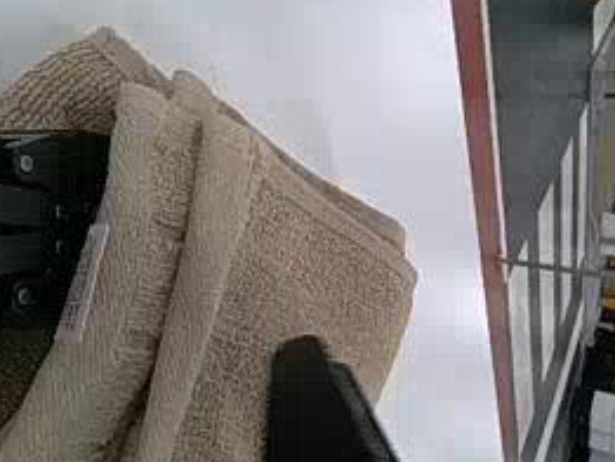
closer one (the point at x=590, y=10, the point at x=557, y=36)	The point at x=557, y=36
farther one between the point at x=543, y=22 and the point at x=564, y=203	The point at x=564, y=203
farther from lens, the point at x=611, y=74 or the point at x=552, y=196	The point at x=611, y=74
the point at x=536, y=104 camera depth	3.50 m
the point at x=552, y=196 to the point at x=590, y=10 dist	1.96 m
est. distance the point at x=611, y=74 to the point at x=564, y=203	2.33 m
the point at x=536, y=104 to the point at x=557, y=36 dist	0.74 m
